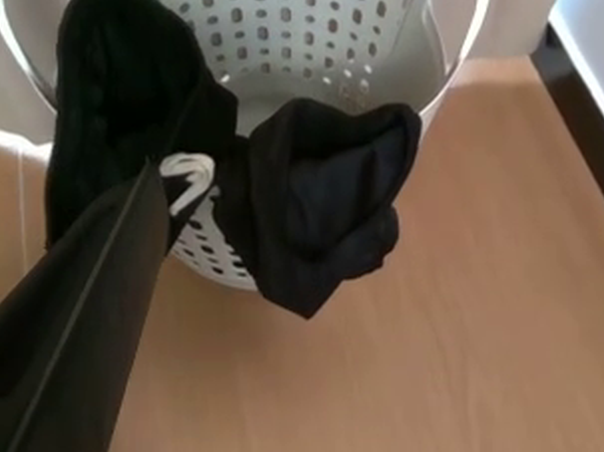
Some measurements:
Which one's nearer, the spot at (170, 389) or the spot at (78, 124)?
The spot at (78, 124)

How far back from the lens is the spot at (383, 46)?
82.2 centimetres

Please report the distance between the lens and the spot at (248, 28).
89.0 centimetres

